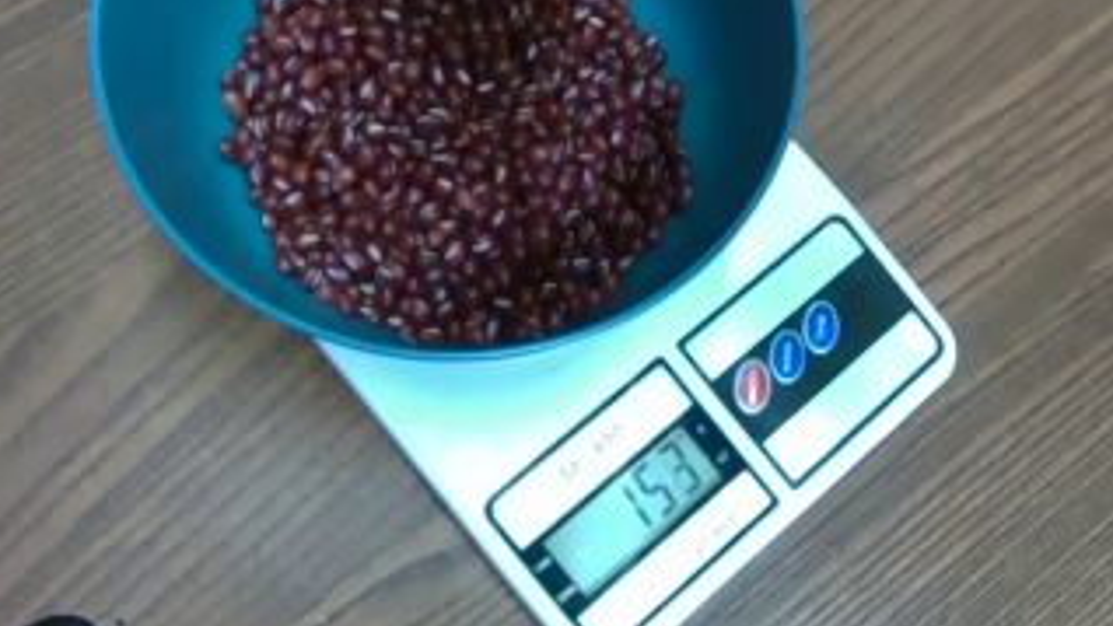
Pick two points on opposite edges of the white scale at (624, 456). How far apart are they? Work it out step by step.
Real size ≈ 15.2 cm
Edges: (458, 523), (851, 206)
Size in pixels = √((851 − 458)² + (523 − 206)²) = 505 px
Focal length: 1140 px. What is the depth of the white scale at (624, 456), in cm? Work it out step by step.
Distance from the camera = focal length × real size / size in pixels = 1140 × 15.2 / 505 = 34.3 cm
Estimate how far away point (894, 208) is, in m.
0.383
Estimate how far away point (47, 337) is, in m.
0.334
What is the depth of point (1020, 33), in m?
0.409
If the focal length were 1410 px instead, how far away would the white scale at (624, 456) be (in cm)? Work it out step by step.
Distance from the camera = focal length × real size / size in pixels = 1410 × 15.2 / 505 = 42.4 cm
